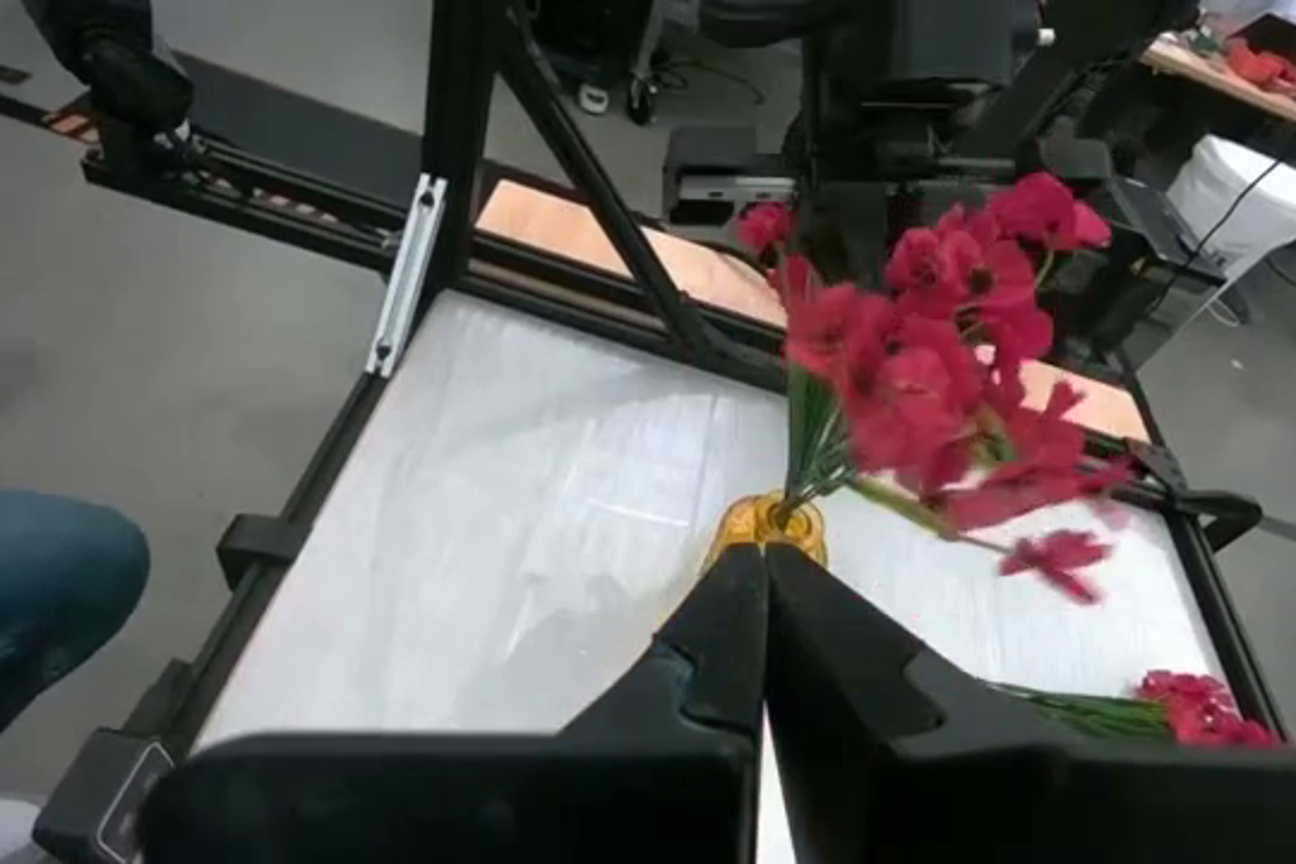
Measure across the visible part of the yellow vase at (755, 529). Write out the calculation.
Real span ≈ 6.6 cm
Edge pixels: (715, 530), (821, 528)
Span in pixels = √((821 - 715)² + (530 - 528)²) = 106 px
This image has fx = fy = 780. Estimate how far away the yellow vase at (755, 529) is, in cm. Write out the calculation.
Distance from the camera = focal length · real span / span in pixels = 780 · 6.6 / 106 = 48.6 cm
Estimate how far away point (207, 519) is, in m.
1.324
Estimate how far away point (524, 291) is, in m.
0.661
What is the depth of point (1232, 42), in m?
2.727
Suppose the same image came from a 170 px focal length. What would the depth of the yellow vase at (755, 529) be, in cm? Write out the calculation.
Distance from the camera = focal length · real span / span in pixels = 170 · 6.6 / 106 = 10.6 cm
